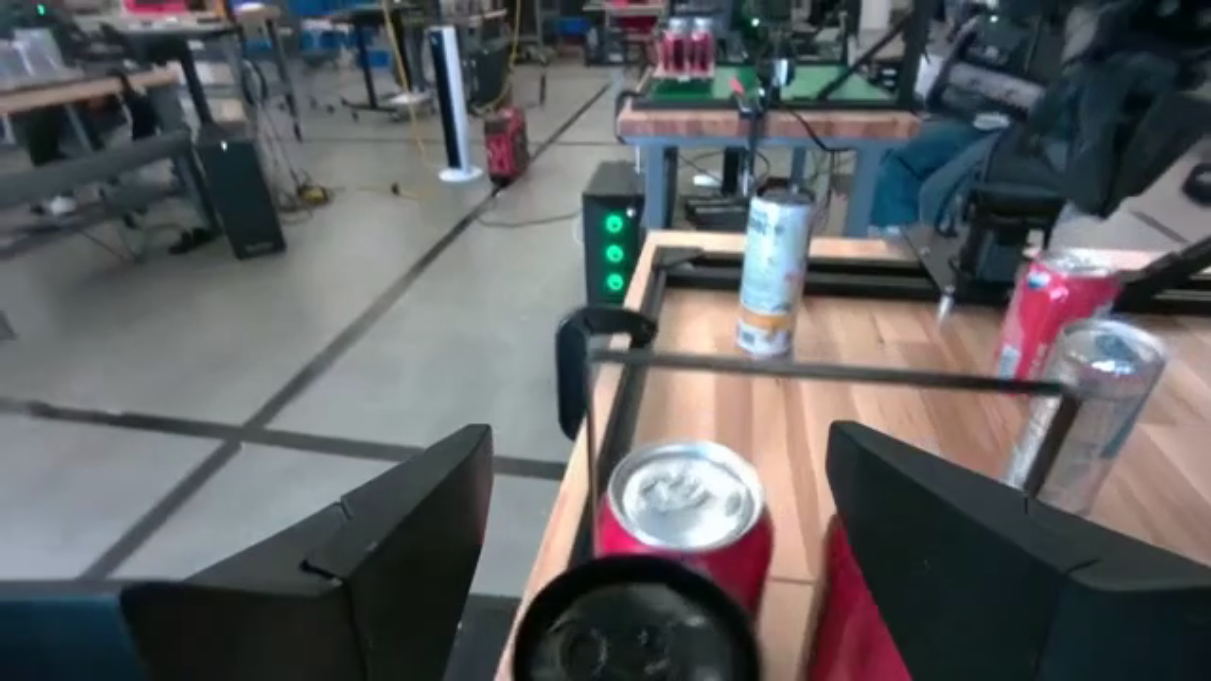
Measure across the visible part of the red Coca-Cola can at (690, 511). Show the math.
True span ≈ 6.1 cm
Opposite edges: (609, 480), (773, 544)
Span in the image = √((773 − 609)² + (544 − 480)²) = 176 px
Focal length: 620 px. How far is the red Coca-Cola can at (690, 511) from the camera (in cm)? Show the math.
Distance from the camera = focal length × true span / span in the image = 620 × 6.1 / 176 = 21.5 cm
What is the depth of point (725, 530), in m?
0.204
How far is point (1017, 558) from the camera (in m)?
0.064
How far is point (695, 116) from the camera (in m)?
1.623
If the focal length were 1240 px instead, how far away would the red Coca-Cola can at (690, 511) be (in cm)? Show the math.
Distance from the camera = focal length × true span / span in the image = 1240 × 6.1 / 176 = 43.0 cm
